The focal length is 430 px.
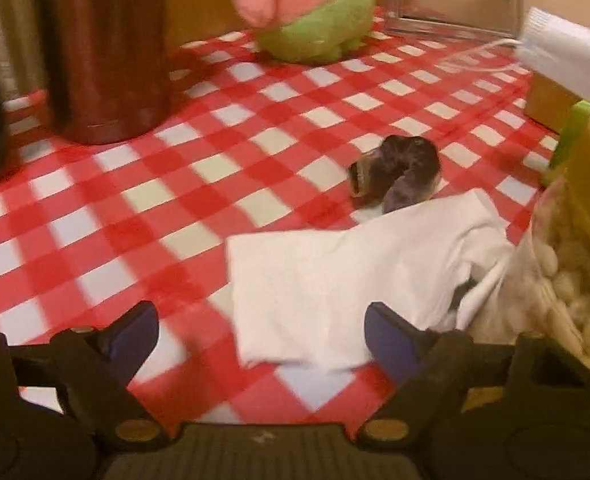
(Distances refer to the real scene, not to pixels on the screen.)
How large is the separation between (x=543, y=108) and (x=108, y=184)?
41.4cm

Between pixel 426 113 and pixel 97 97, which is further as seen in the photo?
pixel 426 113

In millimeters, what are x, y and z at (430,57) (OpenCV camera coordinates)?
(175, -225, 481)

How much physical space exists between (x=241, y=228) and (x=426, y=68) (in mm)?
334

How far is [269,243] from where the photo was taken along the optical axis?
0.24m

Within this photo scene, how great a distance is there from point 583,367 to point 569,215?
0.193 ft

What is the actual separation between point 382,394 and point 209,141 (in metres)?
0.23

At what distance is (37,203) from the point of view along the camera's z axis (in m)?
0.26

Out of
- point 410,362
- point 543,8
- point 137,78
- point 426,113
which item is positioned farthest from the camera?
point 543,8

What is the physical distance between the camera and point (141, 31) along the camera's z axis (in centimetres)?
28.4

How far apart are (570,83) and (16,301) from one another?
0.35 metres

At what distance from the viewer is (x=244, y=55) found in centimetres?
43.6

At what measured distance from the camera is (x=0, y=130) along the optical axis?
26.5 cm

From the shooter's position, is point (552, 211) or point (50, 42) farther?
point (50, 42)

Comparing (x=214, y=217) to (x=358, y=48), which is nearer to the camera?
(x=214, y=217)

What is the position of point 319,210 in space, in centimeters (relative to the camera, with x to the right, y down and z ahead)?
(1.6, -1.9, 27.7)

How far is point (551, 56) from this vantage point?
201 mm

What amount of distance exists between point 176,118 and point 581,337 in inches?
13.16

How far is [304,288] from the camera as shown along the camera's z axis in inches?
8.68

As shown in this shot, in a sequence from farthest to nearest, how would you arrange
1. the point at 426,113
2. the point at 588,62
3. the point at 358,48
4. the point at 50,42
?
the point at 358,48 > the point at 426,113 > the point at 50,42 > the point at 588,62

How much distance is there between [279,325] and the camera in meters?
0.20

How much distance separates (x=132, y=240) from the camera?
9.59 inches

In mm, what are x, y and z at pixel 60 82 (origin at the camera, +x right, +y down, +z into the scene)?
(-182, -120, 277)
